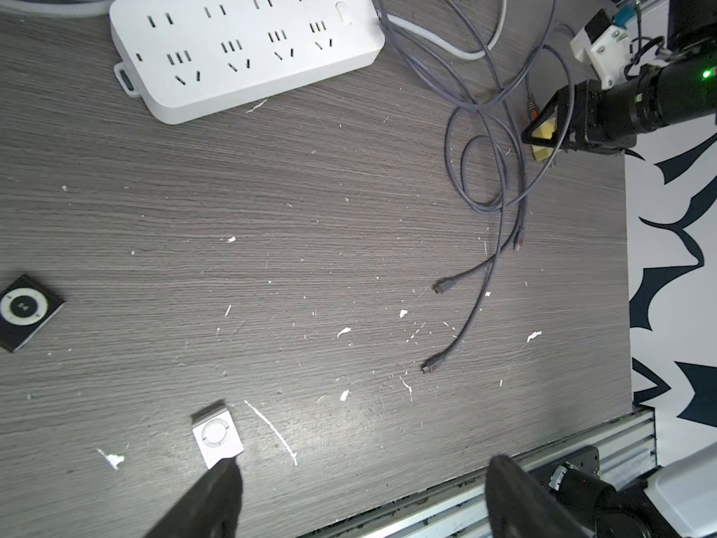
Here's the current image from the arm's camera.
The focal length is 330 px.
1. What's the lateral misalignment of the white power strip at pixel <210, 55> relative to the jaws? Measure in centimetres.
Just about 11.3 centimetres to the left.
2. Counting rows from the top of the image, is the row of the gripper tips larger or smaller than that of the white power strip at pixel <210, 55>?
The row number is larger for the gripper tips.
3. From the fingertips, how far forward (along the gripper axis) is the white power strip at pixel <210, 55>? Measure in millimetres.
About 242 millimetres, forward only.
